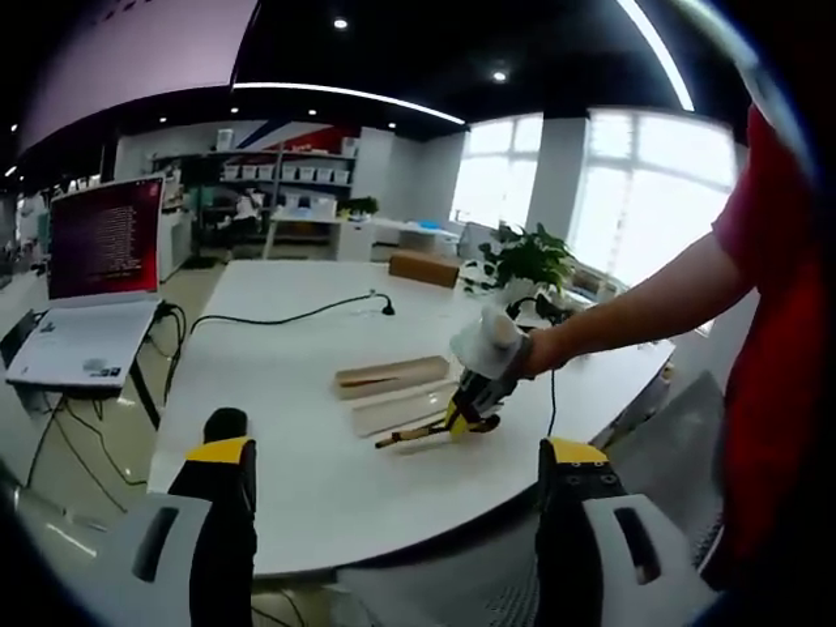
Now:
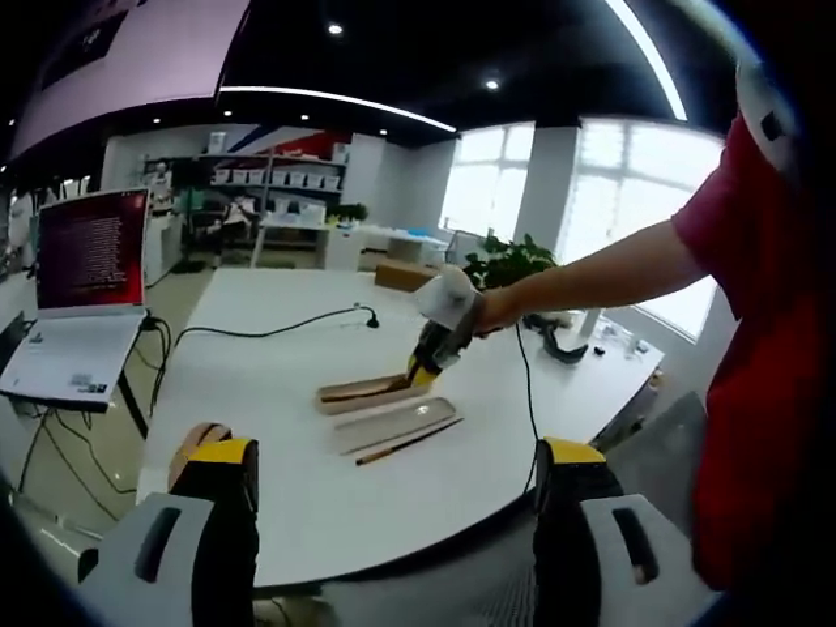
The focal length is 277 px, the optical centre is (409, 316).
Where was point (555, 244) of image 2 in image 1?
[567, 234]
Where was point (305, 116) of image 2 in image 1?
[312, 111]
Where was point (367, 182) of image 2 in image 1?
[377, 175]
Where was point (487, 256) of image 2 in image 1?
[500, 246]
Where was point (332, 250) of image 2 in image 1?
[344, 242]
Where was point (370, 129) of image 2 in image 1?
[378, 123]
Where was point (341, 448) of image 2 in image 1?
[360, 432]
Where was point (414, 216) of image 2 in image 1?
[425, 208]
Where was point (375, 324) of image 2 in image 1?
[390, 311]
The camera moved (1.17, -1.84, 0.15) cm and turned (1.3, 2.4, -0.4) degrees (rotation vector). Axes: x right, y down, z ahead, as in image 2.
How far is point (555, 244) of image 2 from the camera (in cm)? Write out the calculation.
Same point in image 1: (567, 234)
Lens distortion: too large to triangulate
Depth by eye: about 254.5 cm
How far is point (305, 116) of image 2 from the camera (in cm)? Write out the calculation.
Same point in image 1: (312, 111)
Lens distortion: too large to triangulate
Depth by eye: about 440.4 cm
